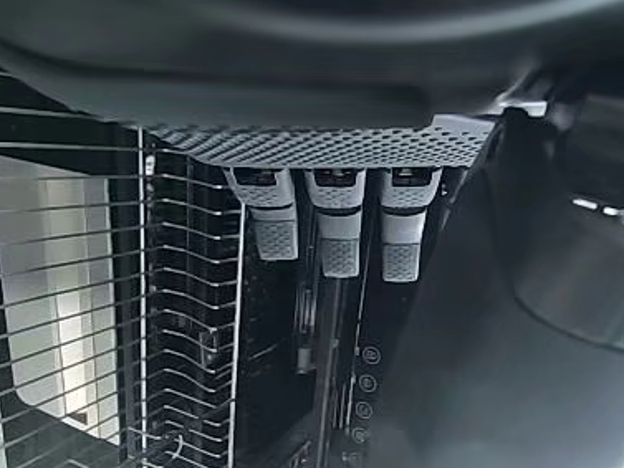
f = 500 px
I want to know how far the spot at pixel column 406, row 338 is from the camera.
7.1 centimeters

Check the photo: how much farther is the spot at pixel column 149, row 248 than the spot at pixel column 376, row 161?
37.6 centimeters

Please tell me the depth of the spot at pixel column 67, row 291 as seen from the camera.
54.2 centimeters

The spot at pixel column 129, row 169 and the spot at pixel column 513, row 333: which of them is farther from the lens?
The spot at pixel column 129, row 169

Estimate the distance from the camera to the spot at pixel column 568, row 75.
5.4 centimeters

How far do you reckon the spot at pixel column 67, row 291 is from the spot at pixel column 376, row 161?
50.9 centimeters

